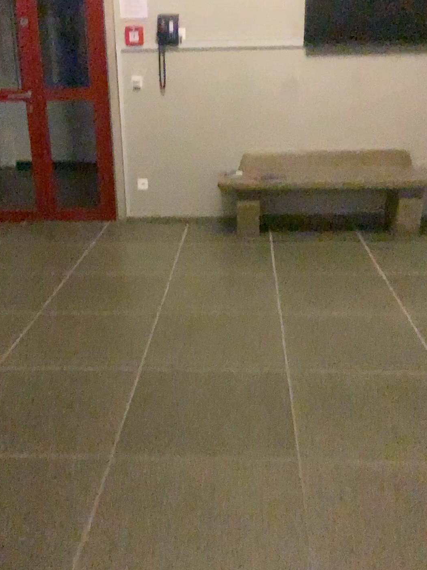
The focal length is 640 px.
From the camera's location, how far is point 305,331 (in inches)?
131

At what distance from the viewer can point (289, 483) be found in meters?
2.19

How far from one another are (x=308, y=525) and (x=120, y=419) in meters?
0.91

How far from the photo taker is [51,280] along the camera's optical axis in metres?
4.09

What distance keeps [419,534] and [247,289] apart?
6.92ft

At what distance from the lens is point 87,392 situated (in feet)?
9.16

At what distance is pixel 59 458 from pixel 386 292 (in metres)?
2.24

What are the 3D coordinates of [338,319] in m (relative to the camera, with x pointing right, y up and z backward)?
(0.67, -0.19, -3.47)

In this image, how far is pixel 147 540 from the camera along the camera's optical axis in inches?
76.7

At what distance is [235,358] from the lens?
3.07m

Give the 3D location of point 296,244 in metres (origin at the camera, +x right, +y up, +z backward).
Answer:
(0.60, 0.30, -4.70)

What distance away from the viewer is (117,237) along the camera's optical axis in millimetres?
4912

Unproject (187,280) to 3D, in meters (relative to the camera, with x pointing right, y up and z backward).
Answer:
(-0.17, 0.03, -4.05)

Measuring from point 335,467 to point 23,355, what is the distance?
1624 millimetres

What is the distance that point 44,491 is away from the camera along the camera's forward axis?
7.09ft

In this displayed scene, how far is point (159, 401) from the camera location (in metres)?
2.72
